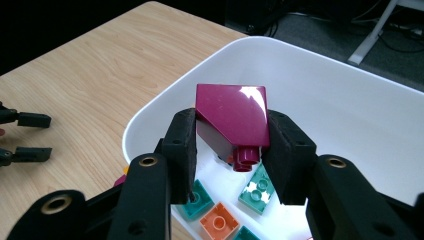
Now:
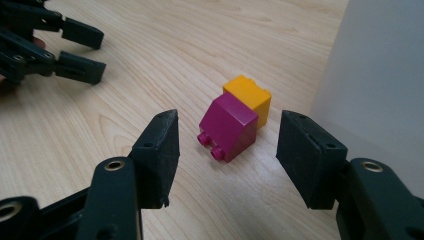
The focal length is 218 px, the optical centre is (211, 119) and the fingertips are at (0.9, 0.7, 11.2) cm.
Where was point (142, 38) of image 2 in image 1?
[82, 116]
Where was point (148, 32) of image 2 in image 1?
[87, 110]
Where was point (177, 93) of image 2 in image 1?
[103, 166]
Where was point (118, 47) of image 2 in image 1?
[63, 125]
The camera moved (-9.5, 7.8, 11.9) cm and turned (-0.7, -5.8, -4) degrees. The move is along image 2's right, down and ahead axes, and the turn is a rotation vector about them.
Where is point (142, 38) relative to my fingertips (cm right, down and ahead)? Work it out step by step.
Same point in image 1: (82, 116)
Lens distortion: small
With the camera's turn undone = (82, 116) rotated by (0.7, 5.8, 4) degrees = (111, 106)
Shift in y = 106 - 38 = 68 px
Pixels from centre = 106 - 119 = -13 px
Depth = (focal length * move down - pixels from centre * move ahead) / shift = (218 * 7.8 - (-13) * 11.9) / 68 = (1700.4 - (-154.7)) / 68 = 1855.1 / 68 = 27.3 cm
Right of the camera = (x - centre x) * depth / focal length = (142 - 211) * 27.3 / 218 = -8.6 cm
Down from the camera = (y - centre y) * depth / focal length = (38 - 119) * 27.3 / 218 = -10.1 cm
From the fingertips = (right, down, depth) - fingertips = (-8.6, -10.1, 27.3) - (0.9, 0.7, 11.2) = (-9.5, -10.8, 16.1) cm
Is that point where the fingertips would close? no
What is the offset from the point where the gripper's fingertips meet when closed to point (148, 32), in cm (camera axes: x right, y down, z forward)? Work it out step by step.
Same point in image 1: (87, 110)
Lens distortion: small
With the camera's turn undone = (87, 110) rotated by (0.7, 5.8, 4) degrees = (116, 100)
Shift in y = 100 - 32 = 68 px
Pixels from centre = 100 - 119 = -19 px
Depth = (focal length * move down - pixels from centre * move ahead) / shift = (218 * 7.8 - (-19) * 11.9) / 68 = (1700.4 - (-226.1)) / 68 = 1926.5 / 68 = 28.3 cm
Right of the camera = (x - centre x) * depth / focal length = (148 - 211) * 28.3 / 218 = -8.2 cm
Down from the camera = (y - centre y) * depth / focal length = (32 - 119) * 28.3 / 218 = -11.3 cm
From the fingertips = (right, down, depth) - fingertips = (-8.2, -11.3, 28.3) - (0.9, 0.7, 11.2) = (-9.1, -12.0, 17.1) cm
Is that point where the fingertips would close? no
